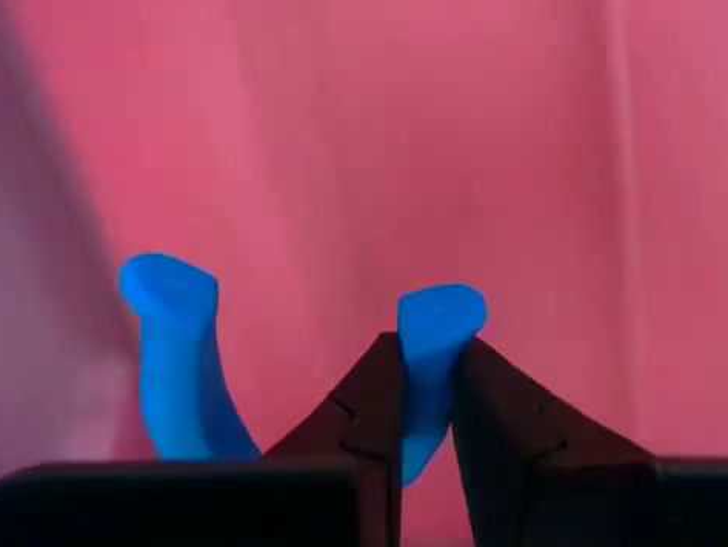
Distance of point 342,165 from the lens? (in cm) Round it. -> 14
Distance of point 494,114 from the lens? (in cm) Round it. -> 13
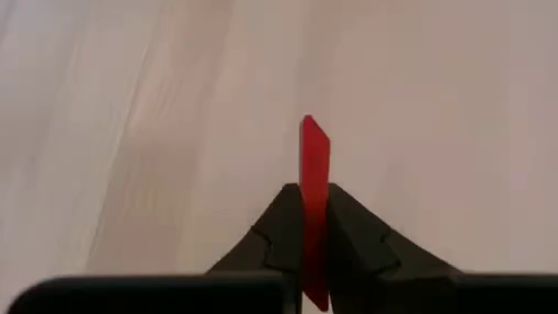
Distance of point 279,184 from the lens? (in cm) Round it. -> 19
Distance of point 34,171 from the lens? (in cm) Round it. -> 19
